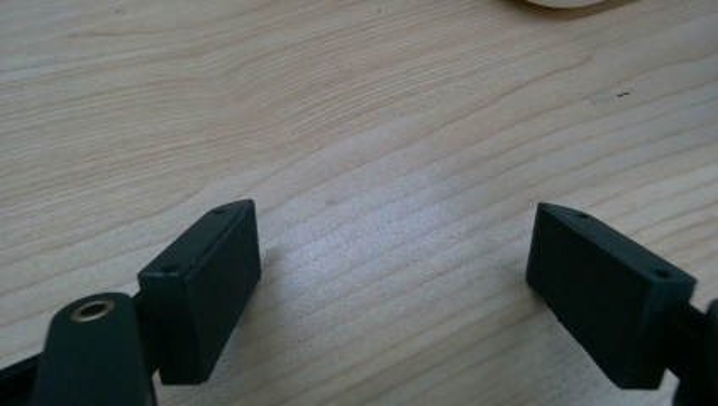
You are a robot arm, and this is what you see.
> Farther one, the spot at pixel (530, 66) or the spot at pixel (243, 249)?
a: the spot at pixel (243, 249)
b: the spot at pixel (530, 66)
b
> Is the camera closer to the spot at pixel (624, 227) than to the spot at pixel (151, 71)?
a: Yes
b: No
a
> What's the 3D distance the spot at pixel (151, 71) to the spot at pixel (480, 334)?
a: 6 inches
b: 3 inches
a
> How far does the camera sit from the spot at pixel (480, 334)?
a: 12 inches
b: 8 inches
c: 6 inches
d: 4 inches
d
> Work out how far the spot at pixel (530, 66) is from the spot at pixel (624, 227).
3 inches
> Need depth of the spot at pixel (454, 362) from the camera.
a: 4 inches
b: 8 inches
a
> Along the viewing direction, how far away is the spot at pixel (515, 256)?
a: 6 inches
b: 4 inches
b
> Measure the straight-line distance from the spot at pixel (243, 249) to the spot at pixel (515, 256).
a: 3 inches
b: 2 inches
a
